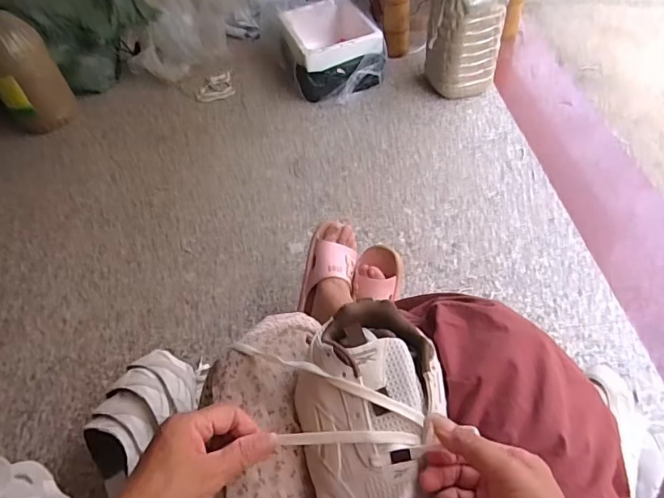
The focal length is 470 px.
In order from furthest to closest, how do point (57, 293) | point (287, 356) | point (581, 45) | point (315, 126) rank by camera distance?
1. point (581, 45)
2. point (315, 126)
3. point (57, 293)
4. point (287, 356)

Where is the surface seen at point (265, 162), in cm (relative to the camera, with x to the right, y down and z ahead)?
(-18.3, -23.7, 127.6)

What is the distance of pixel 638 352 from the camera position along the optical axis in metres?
0.847

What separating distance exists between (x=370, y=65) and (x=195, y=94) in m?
0.587

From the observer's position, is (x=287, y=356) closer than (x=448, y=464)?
No

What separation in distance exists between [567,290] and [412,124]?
637 mm

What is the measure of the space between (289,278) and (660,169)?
94.0 cm

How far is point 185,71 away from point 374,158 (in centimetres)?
80.1

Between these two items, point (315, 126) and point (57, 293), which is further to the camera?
point (315, 126)

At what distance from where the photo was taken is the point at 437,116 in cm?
135.6

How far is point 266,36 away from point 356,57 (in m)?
0.406

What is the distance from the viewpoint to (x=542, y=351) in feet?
1.390

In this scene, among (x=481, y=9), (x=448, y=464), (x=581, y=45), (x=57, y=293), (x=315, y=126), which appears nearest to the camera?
(x=448, y=464)

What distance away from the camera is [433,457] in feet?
1.162

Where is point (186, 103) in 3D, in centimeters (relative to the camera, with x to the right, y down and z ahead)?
(-47.5, -47.6, 150.8)

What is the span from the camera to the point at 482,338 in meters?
0.422

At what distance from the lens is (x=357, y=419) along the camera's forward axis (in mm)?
365

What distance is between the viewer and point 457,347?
16.54 inches

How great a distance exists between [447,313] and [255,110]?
3.843 feet

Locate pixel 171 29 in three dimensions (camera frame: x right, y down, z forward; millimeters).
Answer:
(-570, -777, 1632)

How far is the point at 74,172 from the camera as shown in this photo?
51.55 inches

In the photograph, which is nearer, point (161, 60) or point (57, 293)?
point (57, 293)

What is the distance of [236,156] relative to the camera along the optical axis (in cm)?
130.3
